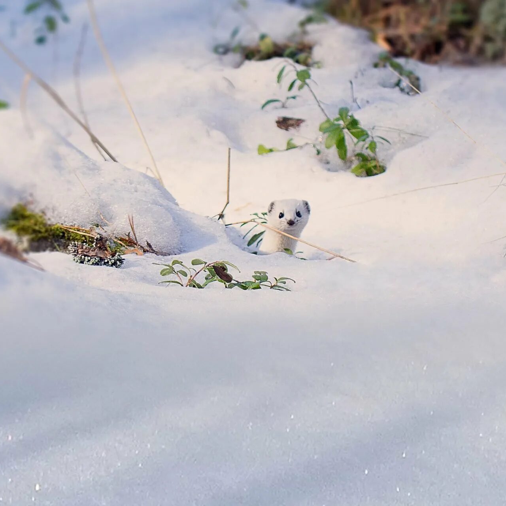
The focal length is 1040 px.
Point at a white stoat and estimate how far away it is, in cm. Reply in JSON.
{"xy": [286, 223], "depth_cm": 92.7}
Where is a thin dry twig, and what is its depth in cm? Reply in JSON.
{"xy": [427, 187], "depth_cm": 92.5}
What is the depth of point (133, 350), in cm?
68.1
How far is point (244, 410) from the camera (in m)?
0.658
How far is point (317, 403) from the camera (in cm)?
66.2
